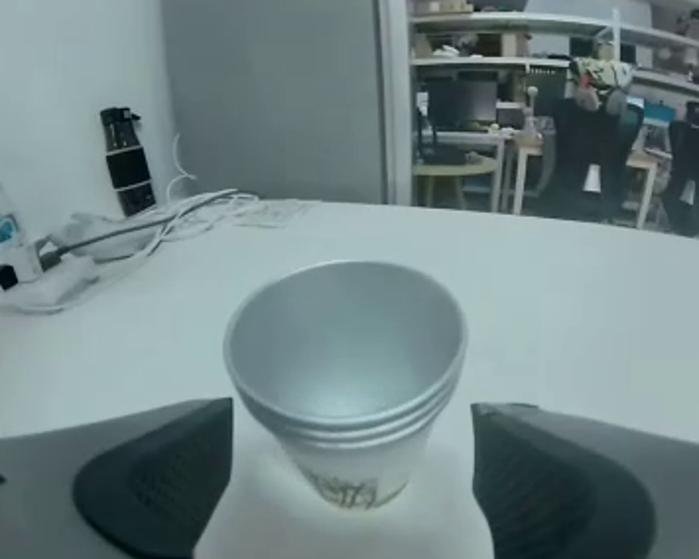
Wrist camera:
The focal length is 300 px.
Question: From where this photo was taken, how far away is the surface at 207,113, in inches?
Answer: approximately 23.7 inches

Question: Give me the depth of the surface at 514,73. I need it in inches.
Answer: approximately 85.3 inches

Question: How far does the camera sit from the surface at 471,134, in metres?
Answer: approximately 2.167 metres

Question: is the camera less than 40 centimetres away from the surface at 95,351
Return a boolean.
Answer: true

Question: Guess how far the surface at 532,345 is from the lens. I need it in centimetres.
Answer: approximately 22.6 centimetres

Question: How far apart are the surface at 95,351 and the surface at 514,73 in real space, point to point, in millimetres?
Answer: approximately 3285 millimetres

